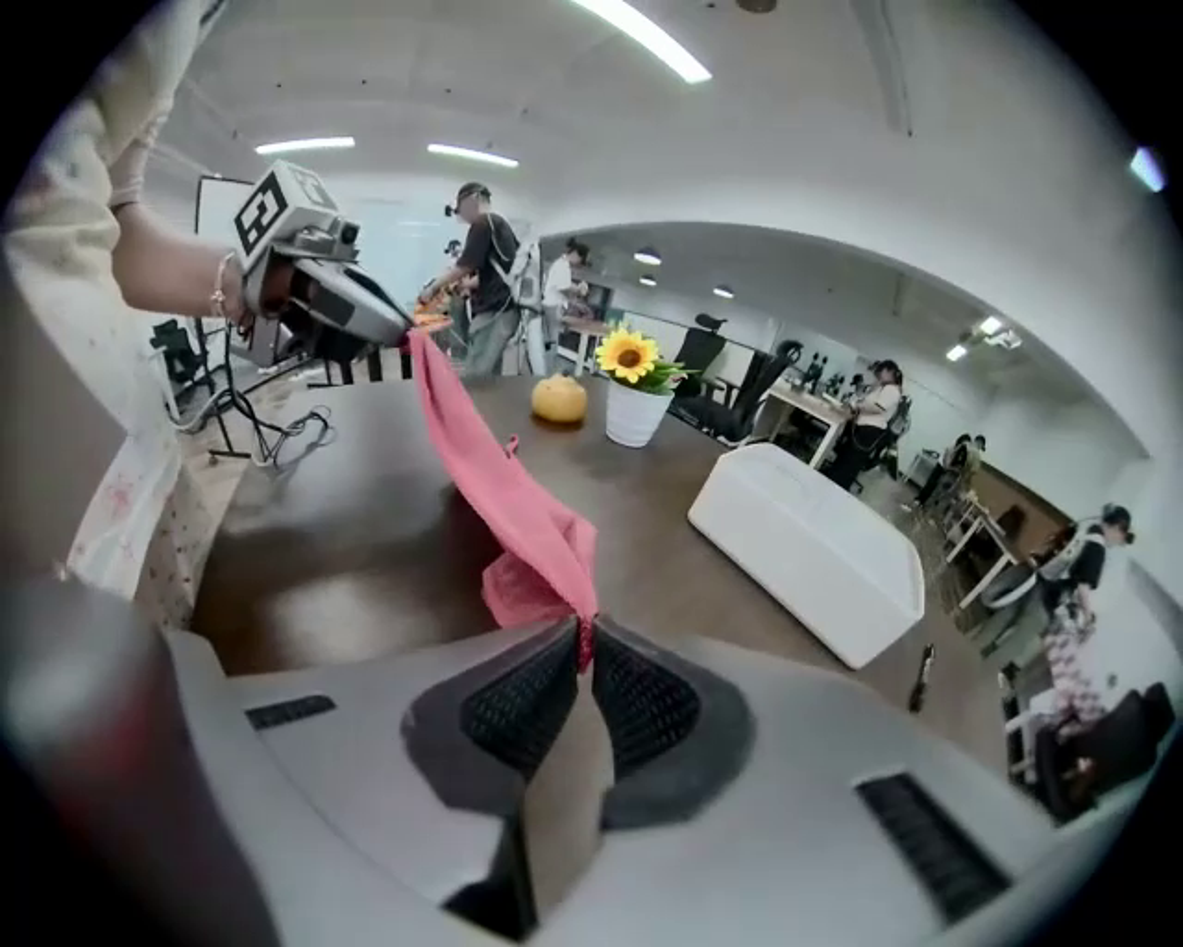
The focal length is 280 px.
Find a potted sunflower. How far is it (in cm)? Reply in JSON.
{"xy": [642, 385], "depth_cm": 40.2}
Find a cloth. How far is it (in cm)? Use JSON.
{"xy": [551, 563], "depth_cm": 13.8}
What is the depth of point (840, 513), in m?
0.263
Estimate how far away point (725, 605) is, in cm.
23.4
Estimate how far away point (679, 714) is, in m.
0.061
